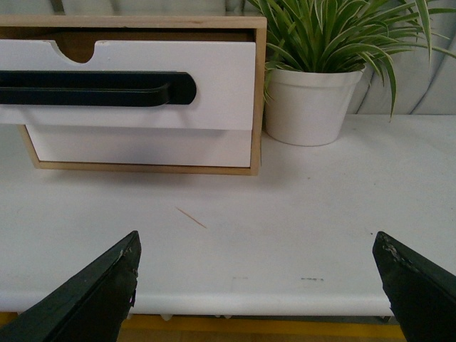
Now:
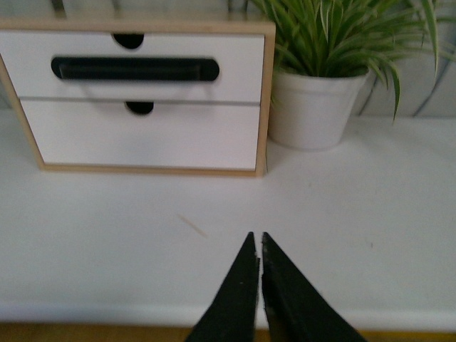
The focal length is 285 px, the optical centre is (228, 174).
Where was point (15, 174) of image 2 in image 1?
[14, 172]
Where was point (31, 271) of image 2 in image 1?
[29, 263]
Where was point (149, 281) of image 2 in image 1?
[147, 271]
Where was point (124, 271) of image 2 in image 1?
hidden
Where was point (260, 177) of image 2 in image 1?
[256, 174]
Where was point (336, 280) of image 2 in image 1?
[336, 268]
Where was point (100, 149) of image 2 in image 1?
[98, 146]
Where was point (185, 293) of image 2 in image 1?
[184, 282]
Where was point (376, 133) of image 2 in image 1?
[374, 130]
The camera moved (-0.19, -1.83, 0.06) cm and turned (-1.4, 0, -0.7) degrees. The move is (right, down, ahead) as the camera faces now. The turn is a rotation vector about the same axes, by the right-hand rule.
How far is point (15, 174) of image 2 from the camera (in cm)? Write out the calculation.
Match in image 1: (14, 172)
Lens distortion: small
With the camera's turn undone = (14, 172) rotated by (1.4, 0, 0.7) degrees = (14, 162)
Shift in y = 162 - 174 = -12 px
Pixels from centre = 162 - 174 = -12 px
Depth = (focal length × move down - pixels from centre × move ahead) / shift = (285 × (-1.83) - (-12) × 0.06) / (-12) = (-521.55 - (-0.72)) / (-12) = -520.83 / (-12) = 43.4 cm
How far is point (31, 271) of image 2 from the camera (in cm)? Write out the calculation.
Match in image 1: (29, 263)
Lens distortion: small
With the camera's turn undone = (29, 263) rotated by (1.4, 0, 0.7) degrees = (29, 253)
Shift in y = 253 - 271 = -18 px
Pixels from centre = 253 - 174 = 79 px
Depth = (focal length × move down - pixels from centre × move ahead) / shift = (285 × (-1.83) - 79 × 0.06) / (-18) = (-521.55 - 4.74) / (-18) = -526.29 / (-18) = 29.2 cm
